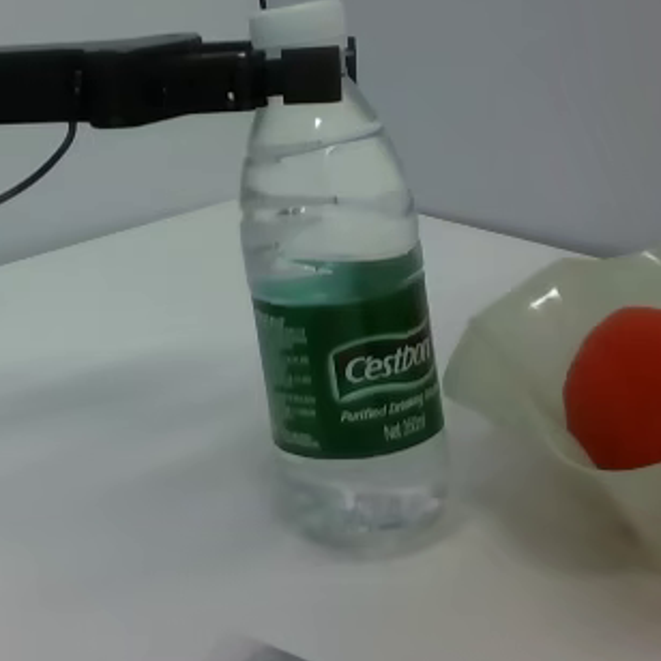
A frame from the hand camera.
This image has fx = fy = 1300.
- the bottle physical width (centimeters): 5
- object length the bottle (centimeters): 15
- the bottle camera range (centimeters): 41
